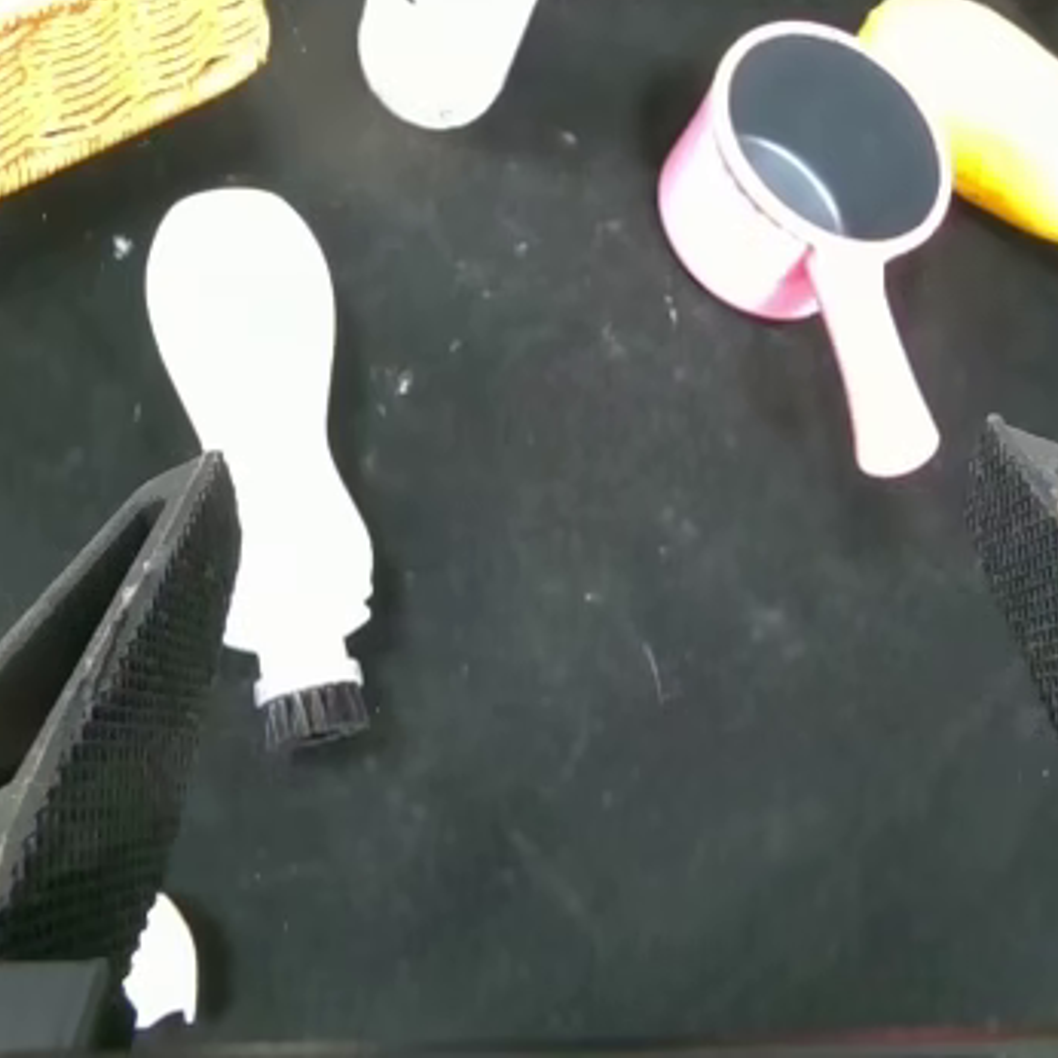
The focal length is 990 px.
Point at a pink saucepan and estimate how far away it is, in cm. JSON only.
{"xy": [802, 157], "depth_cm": 36.0}
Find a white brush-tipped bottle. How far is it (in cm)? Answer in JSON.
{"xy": [252, 356], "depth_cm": 25.9}
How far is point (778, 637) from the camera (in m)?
0.310
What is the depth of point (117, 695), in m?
0.084
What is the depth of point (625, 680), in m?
0.290
